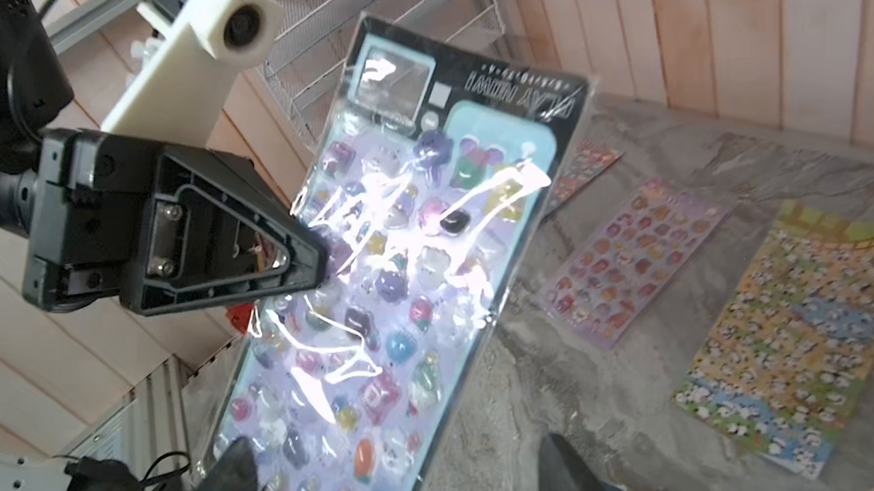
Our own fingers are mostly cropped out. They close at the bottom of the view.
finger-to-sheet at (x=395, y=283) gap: 8.2 centimetres
